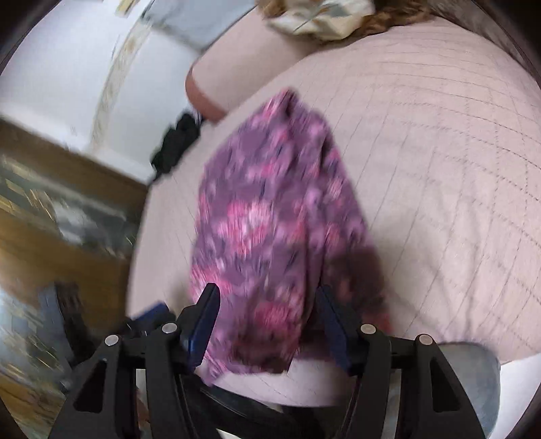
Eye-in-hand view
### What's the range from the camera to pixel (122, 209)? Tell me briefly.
About 102.2 centimetres.

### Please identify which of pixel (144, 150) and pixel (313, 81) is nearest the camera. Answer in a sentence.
The nearer one is pixel (313, 81).

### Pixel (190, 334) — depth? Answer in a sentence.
Its depth is about 6.8 centimetres.

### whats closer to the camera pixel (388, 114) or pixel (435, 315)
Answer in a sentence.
Pixel (435, 315) is closest.

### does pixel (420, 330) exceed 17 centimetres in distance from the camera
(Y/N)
N

